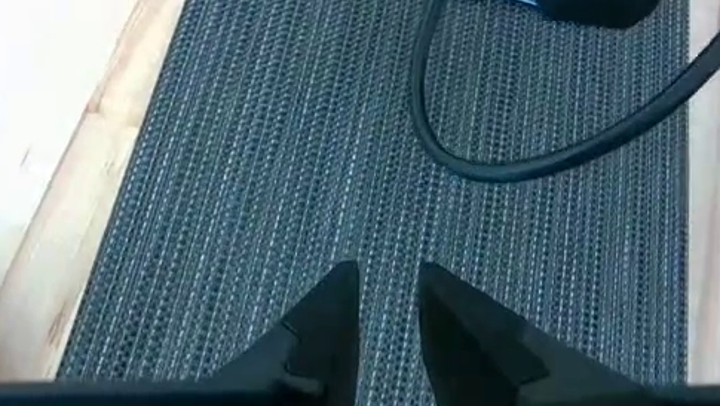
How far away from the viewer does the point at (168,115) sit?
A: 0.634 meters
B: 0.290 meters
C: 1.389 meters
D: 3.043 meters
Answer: B
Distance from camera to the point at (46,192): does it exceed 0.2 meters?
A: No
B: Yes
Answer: B
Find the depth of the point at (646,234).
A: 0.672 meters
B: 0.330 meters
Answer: B
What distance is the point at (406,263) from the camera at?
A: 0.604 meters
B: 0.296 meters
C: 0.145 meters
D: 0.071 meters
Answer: B
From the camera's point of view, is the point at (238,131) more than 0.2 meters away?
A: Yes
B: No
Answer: A
